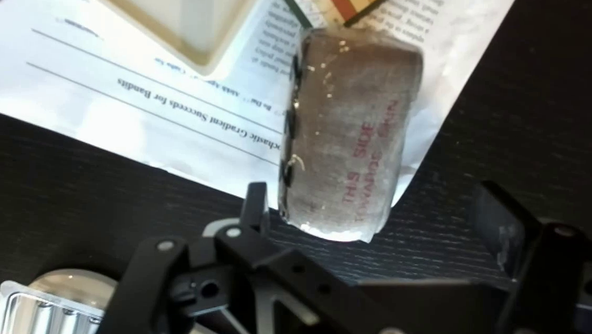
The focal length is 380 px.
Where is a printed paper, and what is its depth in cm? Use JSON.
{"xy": [209, 148], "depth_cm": 19.3}
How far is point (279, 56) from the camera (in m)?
0.174
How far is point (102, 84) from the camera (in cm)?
18.3
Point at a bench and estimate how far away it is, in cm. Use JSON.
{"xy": [550, 111], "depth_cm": 18.6}
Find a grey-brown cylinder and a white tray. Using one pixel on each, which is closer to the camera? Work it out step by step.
Grey-brown cylinder: pixel (350, 133), depth ≈ 14.0 cm
White tray: pixel (245, 29), depth ≈ 17.0 cm
Compare the depths: 14.0 < 17.0
Closer to the camera: grey-brown cylinder
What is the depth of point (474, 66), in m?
0.177
